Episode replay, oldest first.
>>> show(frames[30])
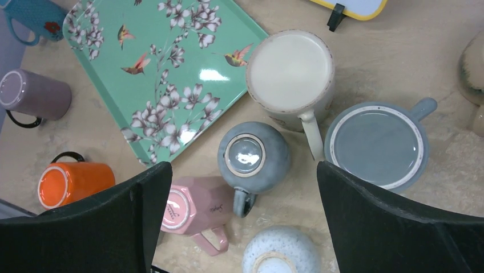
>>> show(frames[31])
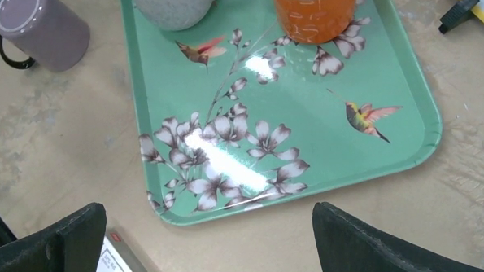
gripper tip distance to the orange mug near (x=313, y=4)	26.3 cm
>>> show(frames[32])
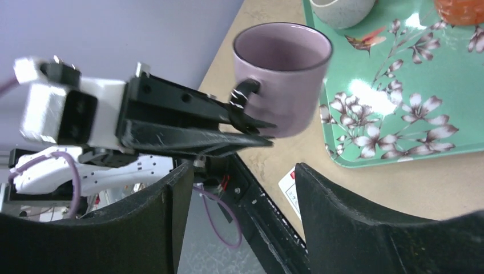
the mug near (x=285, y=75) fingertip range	8.8 cm
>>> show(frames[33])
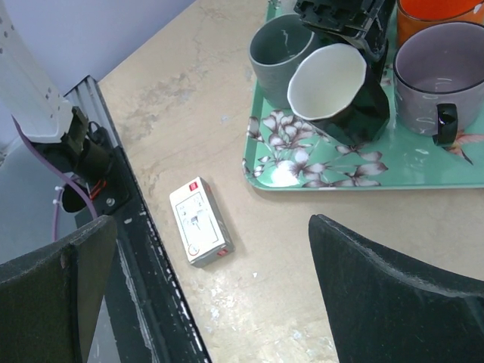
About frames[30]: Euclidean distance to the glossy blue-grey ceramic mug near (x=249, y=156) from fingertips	15.1 cm
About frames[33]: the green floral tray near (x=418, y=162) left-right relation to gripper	Right
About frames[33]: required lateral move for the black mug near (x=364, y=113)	Right
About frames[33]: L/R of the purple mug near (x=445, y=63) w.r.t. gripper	Right
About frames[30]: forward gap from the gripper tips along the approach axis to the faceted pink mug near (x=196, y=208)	3.9 cm
